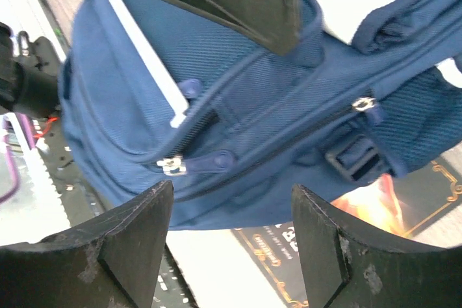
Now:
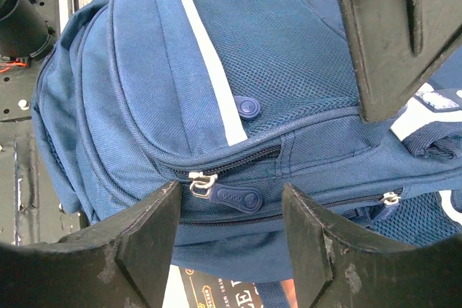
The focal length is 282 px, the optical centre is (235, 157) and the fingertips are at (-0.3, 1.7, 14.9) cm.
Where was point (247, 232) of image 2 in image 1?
[249, 185]
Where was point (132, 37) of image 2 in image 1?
[93, 73]
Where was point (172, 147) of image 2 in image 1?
[142, 148]
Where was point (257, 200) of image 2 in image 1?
[228, 158]
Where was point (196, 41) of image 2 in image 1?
[137, 51]
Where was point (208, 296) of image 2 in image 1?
[261, 242]
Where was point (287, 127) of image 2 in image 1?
[211, 92]
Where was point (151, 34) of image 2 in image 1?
[105, 63]
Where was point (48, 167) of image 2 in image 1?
[99, 191]
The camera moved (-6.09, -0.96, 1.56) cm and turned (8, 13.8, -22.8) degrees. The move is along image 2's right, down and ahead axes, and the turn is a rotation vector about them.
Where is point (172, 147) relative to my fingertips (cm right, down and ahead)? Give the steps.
Match in image 1: (142, 148)
Lens distortion: small
Without the rotation = (142, 148) rotated by (-8, -13.8, 22.8) degrees = (65, 134)
Disparity in x = 65 − 172 = -107 px
Pixels from centre = 65 − 235 = -170 px
Depth = (focal length × move right − pixels from centre × move ahead) / disparity = (282 × (-6.09) − (-170) × 1.56) / (-107) = (-1717.38 − (-265.2)) / (-107) = -1452.18 / (-107) = 13.6 cm
Right of the camera = (x − centre x) × depth / focal length = (172 − 235) × 13.6 / 282 = -3.0 cm
Down from the camera = (y − centre y) × depth / focal length = (147 − 157) × 13.6 / 282 = -0.5 cm
Offset = (right, down, depth) − fingertips = (-3.0, -0.5, 13.6) − (-0.3, 1.7, 14.9) = (-2.7, -2.2, -1.3) cm
Between the fingers? no
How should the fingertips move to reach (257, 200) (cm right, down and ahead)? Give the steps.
Match in image 1: (228, 158)
Lens distortion: small
Without the rotation = (228, 158) rotated by (-8, -13.8, 22.8) degrees = (152, 181)
Disparity in x = 152 − 257 = -105 px
Pixels from centre = 152 − 235 = -83 px
Depth = (focal length × move right − pixels from centre × move ahead) / disparity = (282 × (-6.09) − (-83) × 1.56) / (-105) = (-1717.38 − (-129.48)) / (-105) = -1587.9 / (-105) = 15.1 cm
Right of the camera = (x − centre x) × depth / focal length = (257 − 235) × 15.1 / 282 = 1.2 cm
Down from the camera = (y − centre y) × depth / focal length = (200 − 157) × 15.1 / 282 = 2.3 cm
Offset = (right, down, depth) − fingertips = (1.2, 2.3, 15.1) − (-0.3, 1.7, 14.9) = (1.5, 0.6, 0.2) cm
Between the fingers? yes
